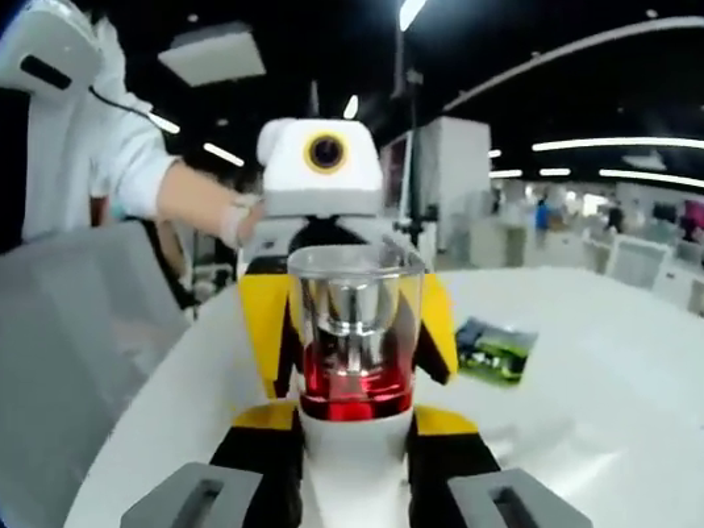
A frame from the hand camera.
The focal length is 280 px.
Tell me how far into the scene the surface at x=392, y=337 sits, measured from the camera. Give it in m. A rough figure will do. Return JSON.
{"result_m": 0.07}

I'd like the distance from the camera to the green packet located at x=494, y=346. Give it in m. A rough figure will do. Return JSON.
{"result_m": 0.33}

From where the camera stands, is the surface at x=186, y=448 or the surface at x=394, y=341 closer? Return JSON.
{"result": "surface at x=394, y=341"}

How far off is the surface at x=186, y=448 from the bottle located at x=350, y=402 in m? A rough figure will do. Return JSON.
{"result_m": 0.20}

